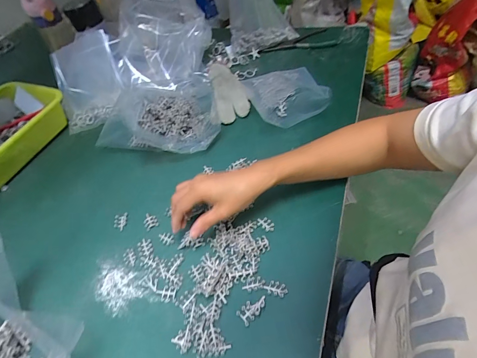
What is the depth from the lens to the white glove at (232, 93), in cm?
60.4
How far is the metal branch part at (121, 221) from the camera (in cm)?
45.1
